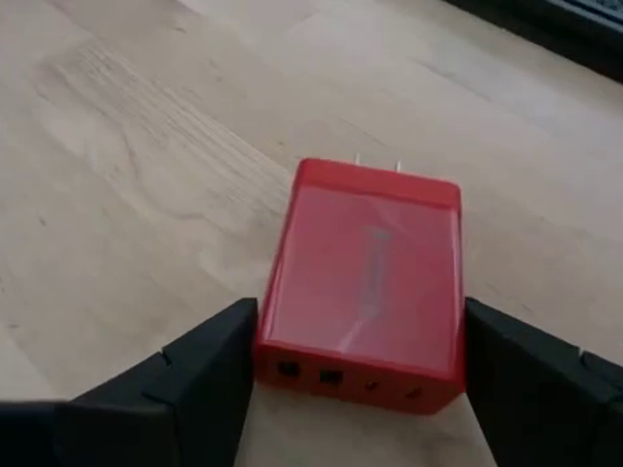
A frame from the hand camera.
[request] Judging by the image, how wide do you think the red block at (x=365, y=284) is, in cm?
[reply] 4.4 cm.
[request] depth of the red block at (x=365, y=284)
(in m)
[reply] 0.097 m.
